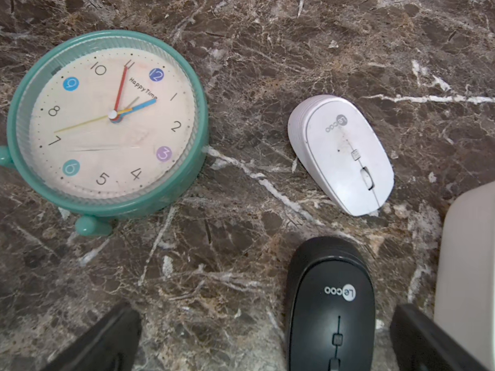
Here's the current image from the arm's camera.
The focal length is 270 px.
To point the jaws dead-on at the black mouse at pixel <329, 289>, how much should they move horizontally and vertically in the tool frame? Right by 4.0 centimetres, down by 5.7 centimetres
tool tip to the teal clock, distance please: 16.2 centimetres
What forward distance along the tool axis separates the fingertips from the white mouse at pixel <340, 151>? 12.1 centimetres
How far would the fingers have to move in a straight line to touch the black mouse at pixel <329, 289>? 9.1 centimetres
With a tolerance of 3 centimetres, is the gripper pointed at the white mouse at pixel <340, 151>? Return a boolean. False
